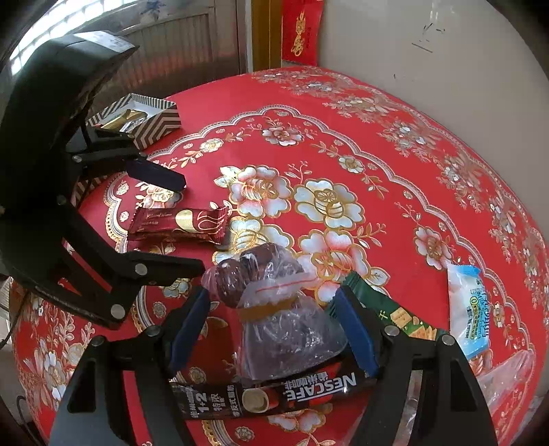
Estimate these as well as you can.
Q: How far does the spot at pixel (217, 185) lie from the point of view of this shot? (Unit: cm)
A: The depth is 18.4 cm.
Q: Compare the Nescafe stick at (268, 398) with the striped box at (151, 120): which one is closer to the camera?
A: The Nescafe stick is closer.
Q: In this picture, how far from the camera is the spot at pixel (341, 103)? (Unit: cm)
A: 29.6 cm from the camera.
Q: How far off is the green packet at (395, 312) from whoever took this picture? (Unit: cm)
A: The depth is 11.0 cm.
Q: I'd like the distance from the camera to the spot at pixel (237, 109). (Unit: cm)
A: Roughly 27.3 cm from the viewpoint.
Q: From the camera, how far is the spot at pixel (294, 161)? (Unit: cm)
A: It's about 20.2 cm away.
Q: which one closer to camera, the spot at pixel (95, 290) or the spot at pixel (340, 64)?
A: It looks like the spot at pixel (95, 290) is nearer.
